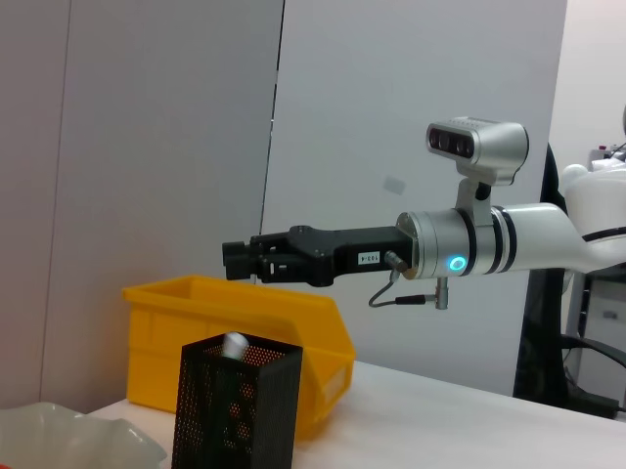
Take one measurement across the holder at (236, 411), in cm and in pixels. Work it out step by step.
Real size ≈ 9.6 cm
Opposite edges: (177, 398), (296, 408)
Size in pixels = √((296 - 177)² + (408 - 398)²) = 119 px
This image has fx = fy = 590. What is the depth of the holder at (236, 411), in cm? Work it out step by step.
Depth = focal length · real size / size in pixels = 590 · 9.6 / 119 = 47.6 cm
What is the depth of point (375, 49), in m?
0.867
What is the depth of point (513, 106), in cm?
82.3
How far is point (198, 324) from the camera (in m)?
0.574
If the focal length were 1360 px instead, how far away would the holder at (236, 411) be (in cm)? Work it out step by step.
Depth = focal length · real size / size in pixels = 1360 · 9.6 / 119 = 109.7 cm
